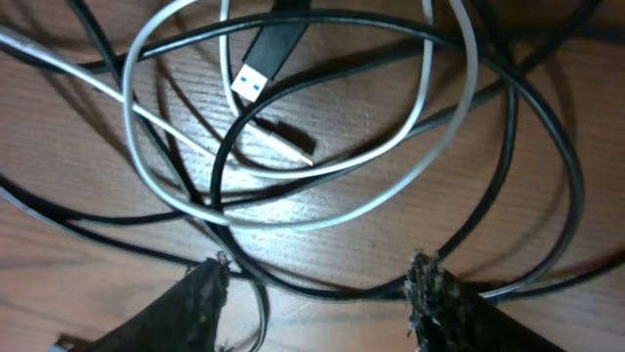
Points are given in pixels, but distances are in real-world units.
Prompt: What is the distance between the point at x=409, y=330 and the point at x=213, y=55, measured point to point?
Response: 4.9 inches

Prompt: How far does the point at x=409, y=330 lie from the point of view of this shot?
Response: 3.2 inches

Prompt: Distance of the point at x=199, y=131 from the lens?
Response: 5.9 inches

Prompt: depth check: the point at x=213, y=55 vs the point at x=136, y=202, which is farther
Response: the point at x=136, y=202

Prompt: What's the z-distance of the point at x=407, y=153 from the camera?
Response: 6.0 inches

